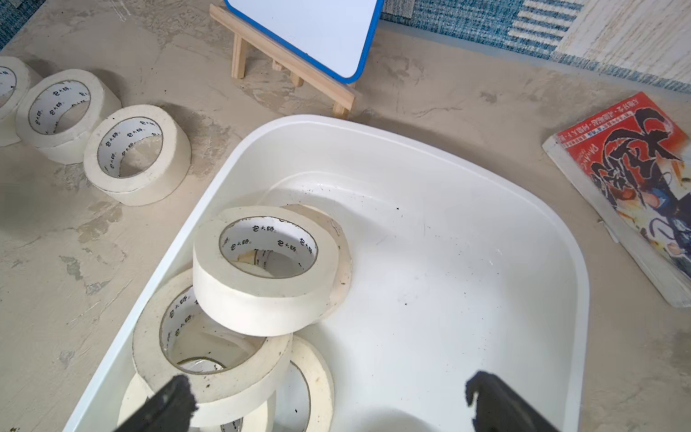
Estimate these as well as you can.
Find the distance between the white storage box at pixel <446, 280> and the camera. I need it in mm. Answer in JSON.
=> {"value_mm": 342}
So how far away from us is pixel <306, 425> in this picture (mm)? Answer in JSON.
=> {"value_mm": 265}
Estimate the distance between the camera and pixel <571, 188>. I need it in mm. Answer in JSON.
=> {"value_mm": 381}
Can you estimate how far pixel <306, 425> is from the white storage box at pixel <446, 280> (mm)? Answer in JSON.
=> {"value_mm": 195}
Depth reading at pixel <223, 287> (mm)? Answer in JSON.
=> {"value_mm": 209}
Pixel <80, 370> or pixel <293, 315>, which one's closer? Answer in JSON.
=> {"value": "pixel <293, 315>"}
